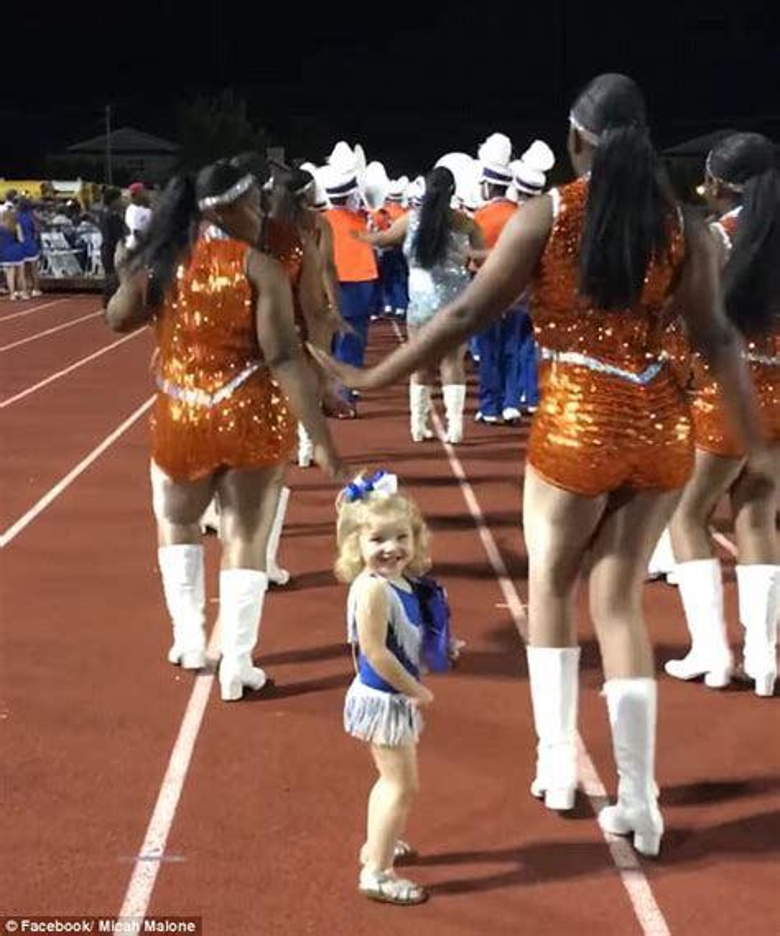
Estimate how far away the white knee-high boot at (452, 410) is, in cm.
969.5
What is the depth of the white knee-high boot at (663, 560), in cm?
618.4
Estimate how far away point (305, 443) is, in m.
8.73
